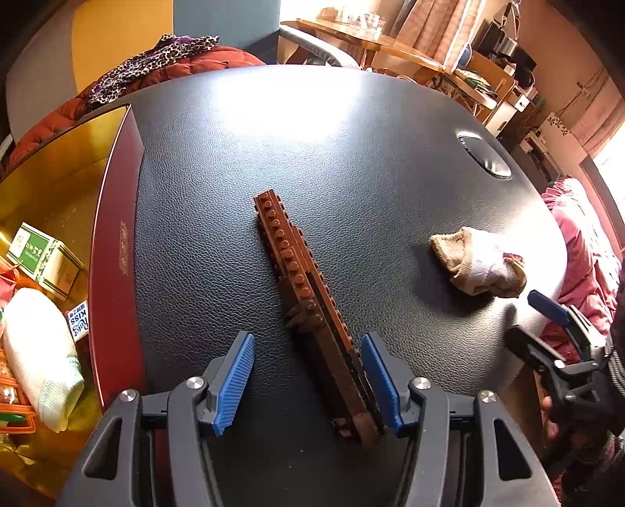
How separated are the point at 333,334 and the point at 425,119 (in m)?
0.399

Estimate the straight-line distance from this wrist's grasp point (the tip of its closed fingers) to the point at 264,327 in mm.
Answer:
28

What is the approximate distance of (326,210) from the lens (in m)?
0.186

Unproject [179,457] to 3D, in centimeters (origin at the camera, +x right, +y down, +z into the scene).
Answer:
(-3.4, 4.9, 4.2)

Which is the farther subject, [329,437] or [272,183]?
[272,183]

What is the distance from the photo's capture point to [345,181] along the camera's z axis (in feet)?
0.670

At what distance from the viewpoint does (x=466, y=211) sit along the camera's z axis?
22.8 centimetres

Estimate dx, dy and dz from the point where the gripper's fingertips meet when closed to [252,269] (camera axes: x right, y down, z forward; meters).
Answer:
(-0.036, -0.037, 0.025)

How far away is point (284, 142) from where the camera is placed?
0.213 meters

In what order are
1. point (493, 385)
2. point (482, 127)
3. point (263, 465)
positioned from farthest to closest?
point (482, 127) > point (493, 385) > point (263, 465)

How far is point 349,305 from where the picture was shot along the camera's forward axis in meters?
0.158

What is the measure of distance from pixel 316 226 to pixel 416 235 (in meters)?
0.091

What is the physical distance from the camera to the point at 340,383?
0.387 ft

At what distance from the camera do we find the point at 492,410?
2.10 inches

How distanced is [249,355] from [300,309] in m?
0.038

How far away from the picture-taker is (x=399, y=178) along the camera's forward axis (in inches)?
8.77

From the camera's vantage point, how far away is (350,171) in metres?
0.211

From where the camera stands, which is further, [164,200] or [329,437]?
[164,200]

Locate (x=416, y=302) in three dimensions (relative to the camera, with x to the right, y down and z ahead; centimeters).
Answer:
(8.3, 2.2, 16.8)

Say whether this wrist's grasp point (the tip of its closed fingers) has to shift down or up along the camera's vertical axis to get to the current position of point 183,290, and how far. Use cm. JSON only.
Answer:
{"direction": "up", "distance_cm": 2.3}

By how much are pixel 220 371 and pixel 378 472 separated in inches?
5.06

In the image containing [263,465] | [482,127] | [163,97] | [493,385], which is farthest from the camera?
[482,127]

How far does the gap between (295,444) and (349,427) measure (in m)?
0.034

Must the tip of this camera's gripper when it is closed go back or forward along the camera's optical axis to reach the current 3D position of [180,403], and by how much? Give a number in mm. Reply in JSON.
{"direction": "back", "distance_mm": 67}

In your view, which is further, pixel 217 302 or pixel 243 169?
pixel 243 169

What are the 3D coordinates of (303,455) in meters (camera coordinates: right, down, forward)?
(-0.002, 0.110, 0.114)

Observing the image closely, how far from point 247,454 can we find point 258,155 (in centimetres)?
23.4
